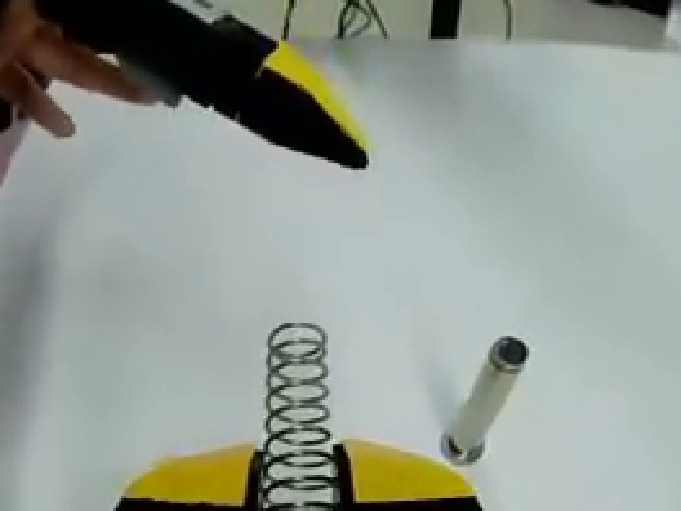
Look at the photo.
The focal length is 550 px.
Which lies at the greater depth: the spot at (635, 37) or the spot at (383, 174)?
The spot at (635, 37)
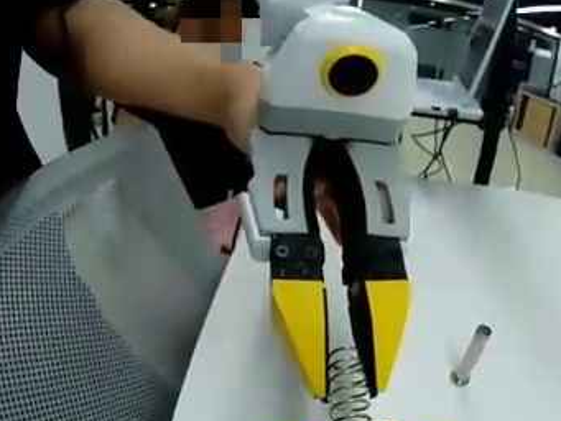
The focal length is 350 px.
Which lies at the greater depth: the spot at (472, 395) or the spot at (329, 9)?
The spot at (472, 395)
